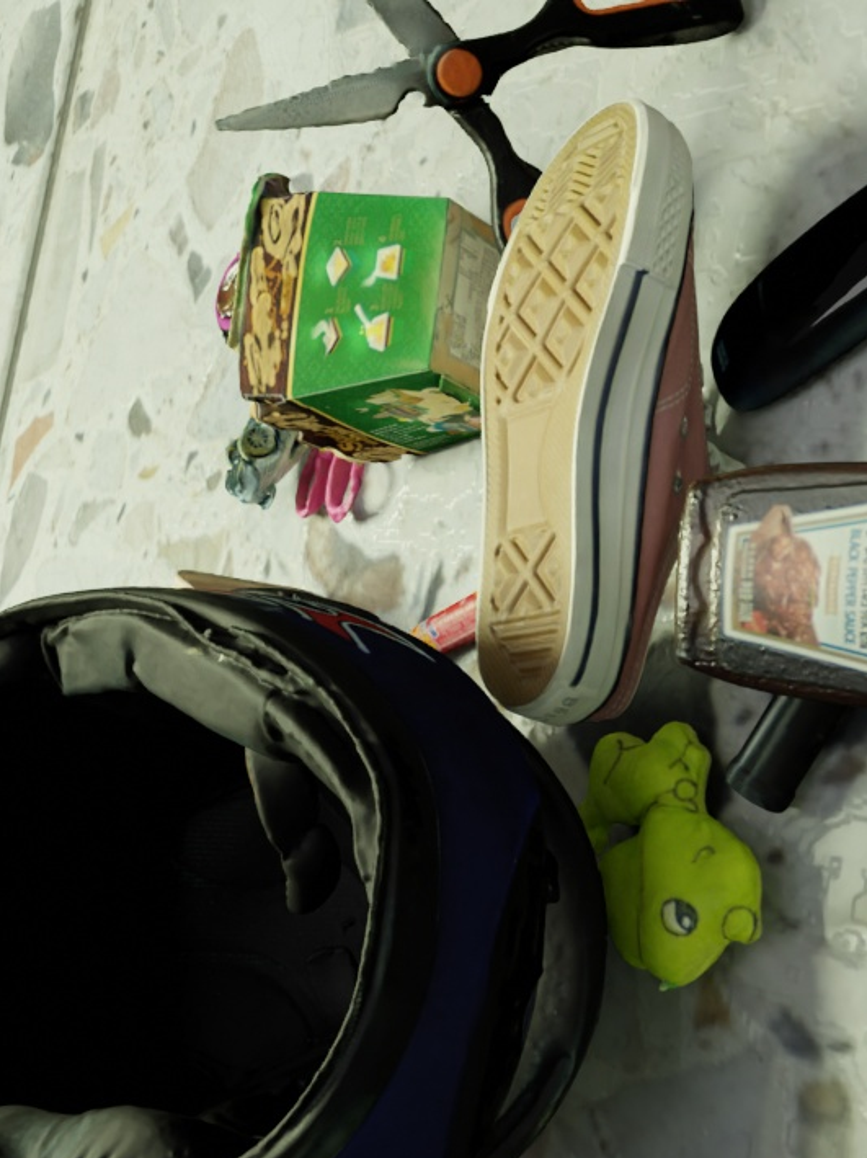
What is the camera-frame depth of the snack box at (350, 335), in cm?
69.1
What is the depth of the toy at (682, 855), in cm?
56.7
